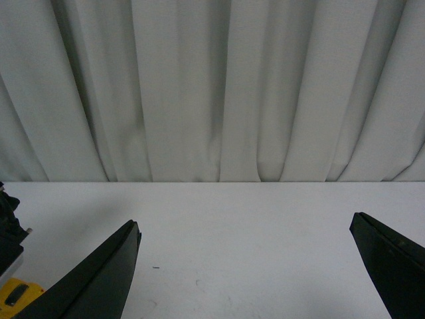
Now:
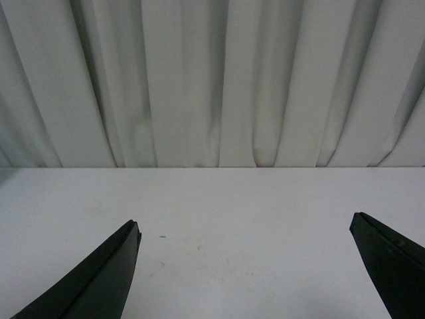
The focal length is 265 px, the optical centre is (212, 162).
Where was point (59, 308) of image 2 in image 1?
on the gripper
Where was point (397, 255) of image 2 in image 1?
on the gripper
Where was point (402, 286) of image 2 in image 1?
on the gripper
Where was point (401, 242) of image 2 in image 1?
on the gripper
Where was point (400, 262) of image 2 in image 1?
on the gripper
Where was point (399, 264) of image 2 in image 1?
on the gripper
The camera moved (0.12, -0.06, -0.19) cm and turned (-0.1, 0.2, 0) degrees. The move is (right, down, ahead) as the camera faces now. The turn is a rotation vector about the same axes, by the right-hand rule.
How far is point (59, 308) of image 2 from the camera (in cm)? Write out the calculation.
Match in image 1: it moves with the camera, so can't triangulate
Depth ≈ 6.1 cm
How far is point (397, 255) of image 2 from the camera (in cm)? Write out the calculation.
Match in image 1: it moves with the camera, so can't triangulate
Depth ≈ 7.7 cm
